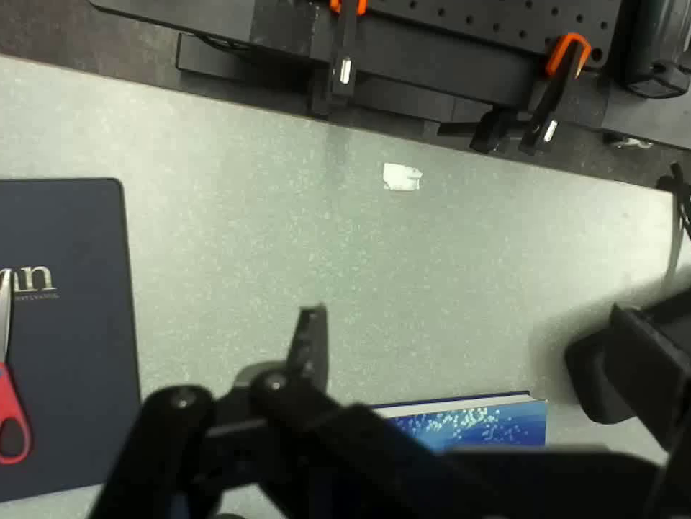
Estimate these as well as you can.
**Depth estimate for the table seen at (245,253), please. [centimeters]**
51.7 centimetres

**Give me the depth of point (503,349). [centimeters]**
58.9 centimetres

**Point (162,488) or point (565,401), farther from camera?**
Point (565,401)

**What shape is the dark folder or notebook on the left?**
It looks rectangular with slightly rounded corners.

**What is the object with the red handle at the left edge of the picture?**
A pair of scissors

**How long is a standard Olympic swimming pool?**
50 metres

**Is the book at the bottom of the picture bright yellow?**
No, the book at the bottom has a blue cover.

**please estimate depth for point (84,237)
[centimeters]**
48.0 centimetres

